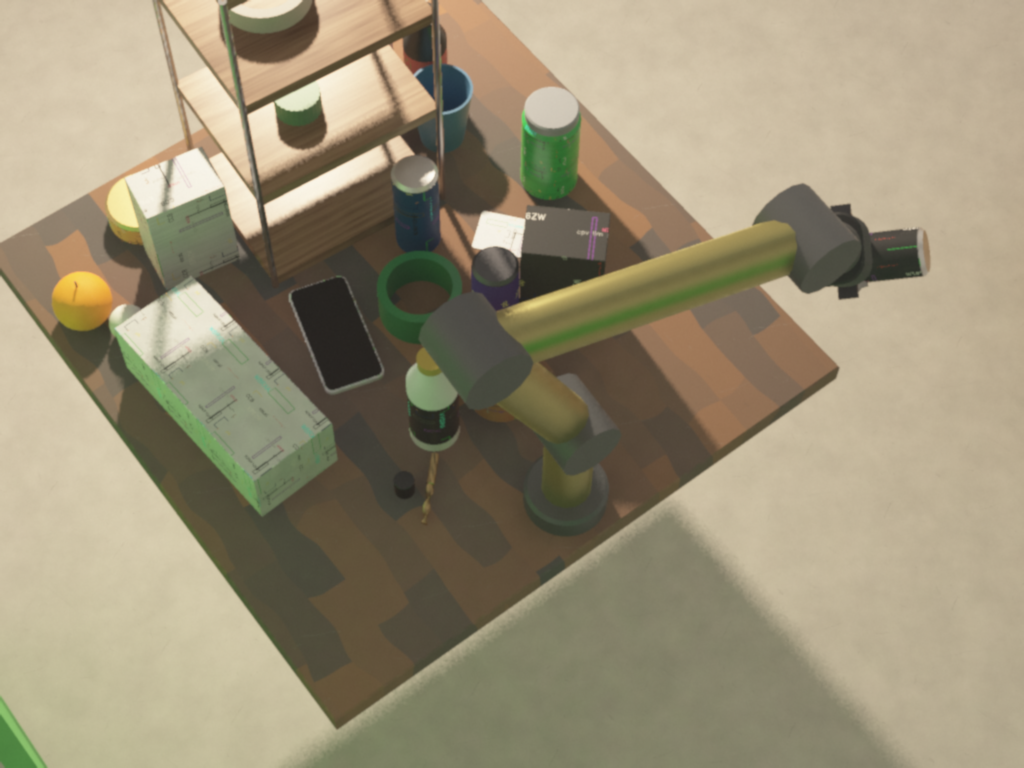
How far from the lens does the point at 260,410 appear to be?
195.0cm

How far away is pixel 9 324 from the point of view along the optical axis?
3100 mm

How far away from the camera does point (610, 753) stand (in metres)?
2.739

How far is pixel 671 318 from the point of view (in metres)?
2.113

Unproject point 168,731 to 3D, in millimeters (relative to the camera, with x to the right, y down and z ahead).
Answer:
(-518, 524, 2749)

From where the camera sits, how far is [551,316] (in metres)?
1.592

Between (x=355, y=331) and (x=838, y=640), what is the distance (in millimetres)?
1110

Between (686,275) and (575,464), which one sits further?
(575,464)

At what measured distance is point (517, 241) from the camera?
2.163 metres

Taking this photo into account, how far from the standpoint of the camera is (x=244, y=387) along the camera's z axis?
6.442 feet

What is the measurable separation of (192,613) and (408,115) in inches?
43.62

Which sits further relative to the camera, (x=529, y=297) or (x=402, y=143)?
(x=402, y=143)

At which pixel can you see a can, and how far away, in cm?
[416, 203], 205.6 cm

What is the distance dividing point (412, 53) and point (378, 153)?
0.417 ft

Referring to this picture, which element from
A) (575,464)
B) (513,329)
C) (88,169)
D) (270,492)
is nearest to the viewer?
(513,329)

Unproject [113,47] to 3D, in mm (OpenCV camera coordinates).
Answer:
(-743, -627, 3401)

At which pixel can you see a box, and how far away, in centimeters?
(227, 395), 195.8 centimeters

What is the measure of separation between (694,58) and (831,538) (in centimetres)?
99.6

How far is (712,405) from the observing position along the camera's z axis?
2.057 metres
